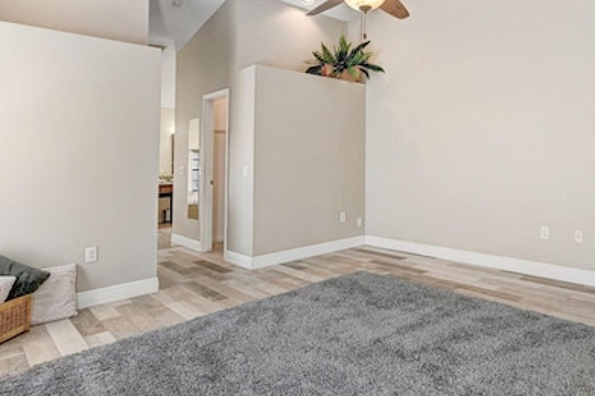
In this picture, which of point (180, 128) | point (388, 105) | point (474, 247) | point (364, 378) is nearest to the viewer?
point (364, 378)

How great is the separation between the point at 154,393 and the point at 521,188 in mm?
3900

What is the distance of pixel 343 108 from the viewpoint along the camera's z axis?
19.0 ft

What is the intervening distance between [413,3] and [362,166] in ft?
8.05

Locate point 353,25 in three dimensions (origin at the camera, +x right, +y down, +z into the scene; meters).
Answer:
(0.90, -2.76, 6.17)

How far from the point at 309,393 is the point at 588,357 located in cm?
176

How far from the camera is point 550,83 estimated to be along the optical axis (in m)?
3.94

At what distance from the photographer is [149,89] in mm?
4214

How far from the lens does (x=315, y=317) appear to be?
3453 mm

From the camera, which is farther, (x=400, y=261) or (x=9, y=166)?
(x=400, y=261)

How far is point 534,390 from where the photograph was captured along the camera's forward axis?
7.11 feet

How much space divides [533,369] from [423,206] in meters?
3.14

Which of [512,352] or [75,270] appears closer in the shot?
[512,352]

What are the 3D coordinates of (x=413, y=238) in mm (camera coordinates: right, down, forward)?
(1618, 544, 5545)

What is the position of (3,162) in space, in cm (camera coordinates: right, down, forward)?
(-228, -32, 370)

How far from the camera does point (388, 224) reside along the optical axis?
19.3ft

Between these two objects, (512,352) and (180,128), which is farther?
(180,128)

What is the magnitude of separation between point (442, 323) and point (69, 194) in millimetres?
3338

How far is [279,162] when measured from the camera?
526 centimetres

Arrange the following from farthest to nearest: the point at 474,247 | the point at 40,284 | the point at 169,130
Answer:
the point at 169,130 → the point at 474,247 → the point at 40,284

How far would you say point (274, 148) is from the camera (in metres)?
5.21

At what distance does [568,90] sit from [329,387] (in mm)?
3699

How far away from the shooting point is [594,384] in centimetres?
216
